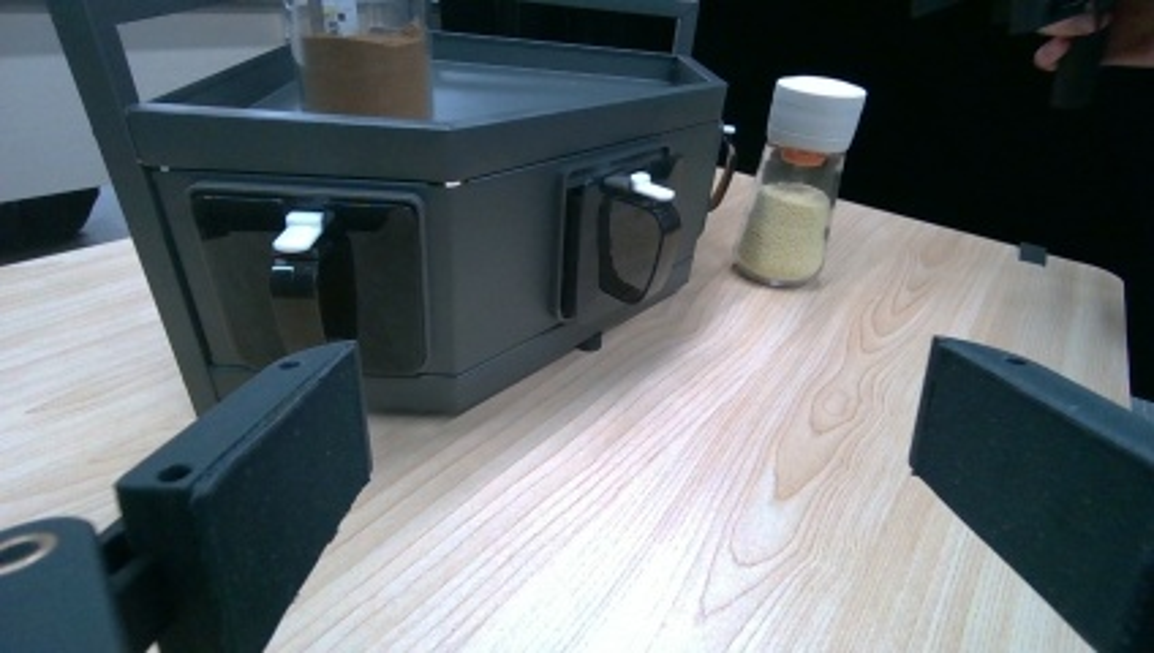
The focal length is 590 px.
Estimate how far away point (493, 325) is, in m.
0.296
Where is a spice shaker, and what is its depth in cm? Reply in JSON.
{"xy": [815, 110], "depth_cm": 40.4}
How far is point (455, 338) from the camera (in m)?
0.279
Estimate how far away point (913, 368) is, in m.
0.372
